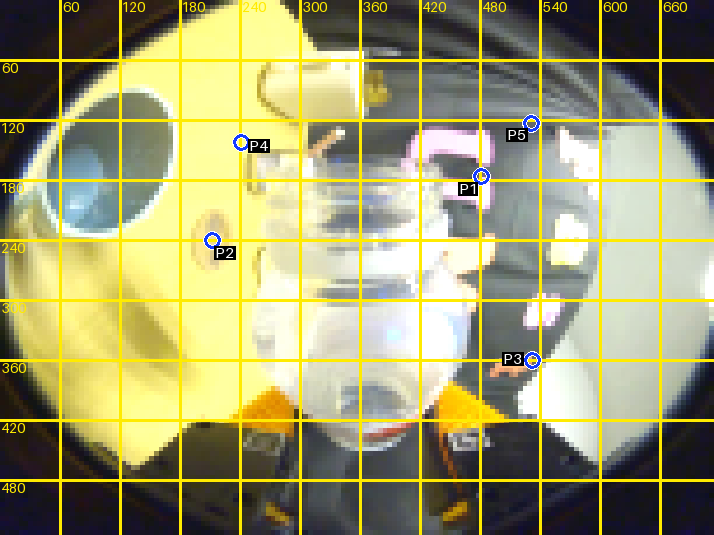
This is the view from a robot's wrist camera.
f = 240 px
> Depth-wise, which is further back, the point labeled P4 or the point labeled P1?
point labeled P1
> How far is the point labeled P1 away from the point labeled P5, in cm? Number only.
40.6
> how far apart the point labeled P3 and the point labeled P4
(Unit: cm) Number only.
149.5
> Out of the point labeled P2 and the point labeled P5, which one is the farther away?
point labeled P5
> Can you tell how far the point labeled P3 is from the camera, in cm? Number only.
94.9
